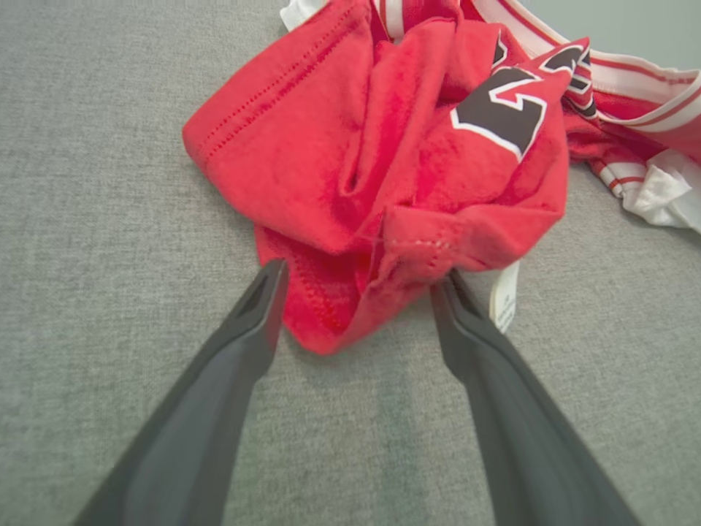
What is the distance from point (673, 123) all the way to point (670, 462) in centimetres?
15.8

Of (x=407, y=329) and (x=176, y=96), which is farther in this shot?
(x=176, y=96)

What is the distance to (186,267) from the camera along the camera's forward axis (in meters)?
0.115

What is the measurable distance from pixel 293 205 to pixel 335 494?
0.085 metres

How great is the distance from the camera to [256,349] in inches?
3.17

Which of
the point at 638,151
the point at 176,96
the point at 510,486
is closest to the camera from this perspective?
the point at 510,486

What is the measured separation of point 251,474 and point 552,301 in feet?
0.430

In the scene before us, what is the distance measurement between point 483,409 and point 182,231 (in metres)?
0.105

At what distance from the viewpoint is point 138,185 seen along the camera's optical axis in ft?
0.416

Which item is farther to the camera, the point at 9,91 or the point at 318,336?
the point at 9,91

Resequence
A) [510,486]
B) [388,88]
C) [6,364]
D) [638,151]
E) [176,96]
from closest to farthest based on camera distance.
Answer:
[510,486], [6,364], [388,88], [176,96], [638,151]

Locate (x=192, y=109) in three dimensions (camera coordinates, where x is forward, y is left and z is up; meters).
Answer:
(0.157, 0.070, 0.068)

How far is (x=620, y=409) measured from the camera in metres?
0.135

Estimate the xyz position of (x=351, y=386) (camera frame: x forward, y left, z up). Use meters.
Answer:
(0.112, 0.000, -0.038)

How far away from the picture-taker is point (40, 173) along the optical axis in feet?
0.389

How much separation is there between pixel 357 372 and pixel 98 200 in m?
0.104

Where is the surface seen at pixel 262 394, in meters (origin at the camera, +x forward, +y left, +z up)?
(0.103, 0.025, -0.037)

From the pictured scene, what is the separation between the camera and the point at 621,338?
0.152 metres

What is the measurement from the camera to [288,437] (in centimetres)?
10.0

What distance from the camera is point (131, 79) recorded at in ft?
0.520

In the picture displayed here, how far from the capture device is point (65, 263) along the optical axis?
0.105 metres

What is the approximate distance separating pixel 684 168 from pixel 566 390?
6.12 inches

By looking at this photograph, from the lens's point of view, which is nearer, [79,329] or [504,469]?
[504,469]
